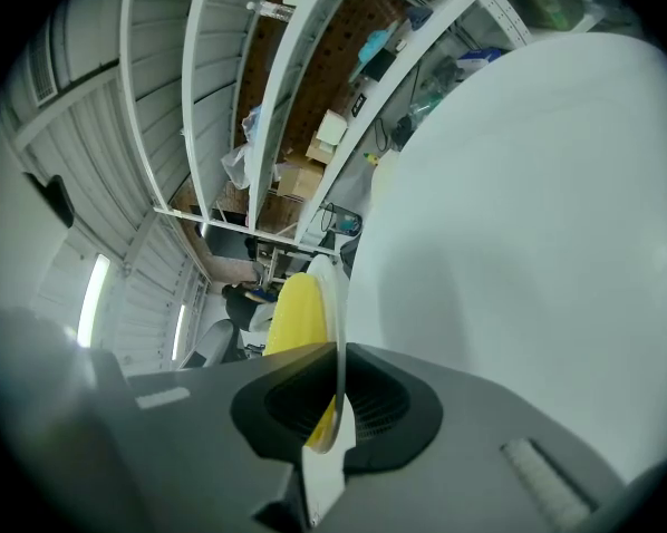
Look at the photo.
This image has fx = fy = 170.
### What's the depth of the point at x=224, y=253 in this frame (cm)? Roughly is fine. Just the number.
215

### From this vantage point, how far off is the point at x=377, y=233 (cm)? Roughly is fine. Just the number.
22

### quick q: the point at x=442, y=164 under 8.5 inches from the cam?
yes

